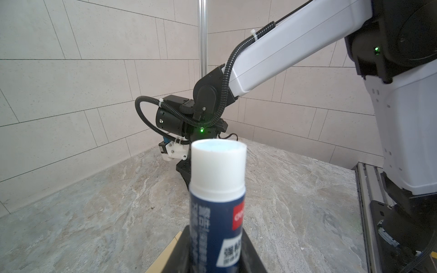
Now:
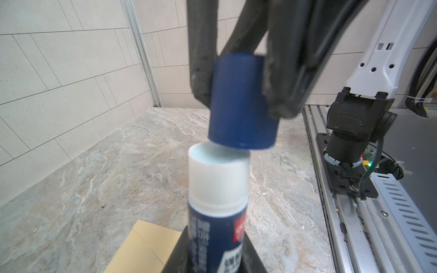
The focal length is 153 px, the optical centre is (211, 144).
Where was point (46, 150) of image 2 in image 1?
[117, 145]
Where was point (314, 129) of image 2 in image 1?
[368, 193]
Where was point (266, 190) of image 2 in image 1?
[305, 245]
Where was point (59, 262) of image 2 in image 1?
[115, 245]
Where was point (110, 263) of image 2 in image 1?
[154, 263]
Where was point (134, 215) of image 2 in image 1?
[176, 225]
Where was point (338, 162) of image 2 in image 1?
[396, 243]
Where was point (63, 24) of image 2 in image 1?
[157, 54]
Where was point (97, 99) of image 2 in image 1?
hidden
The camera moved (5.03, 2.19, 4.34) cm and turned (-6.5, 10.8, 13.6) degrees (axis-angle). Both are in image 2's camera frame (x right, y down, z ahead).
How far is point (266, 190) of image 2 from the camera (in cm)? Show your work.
Match in image 1: (305, 245)
Lens distortion: small, but non-square pixels can throw off triangulation
Estimated depth ≈ 32.6 cm
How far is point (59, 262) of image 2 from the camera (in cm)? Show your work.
Match in image 1: (115, 245)
Lens distortion: small, but non-square pixels can throw off triangulation
Estimated depth ≈ 26.1 cm
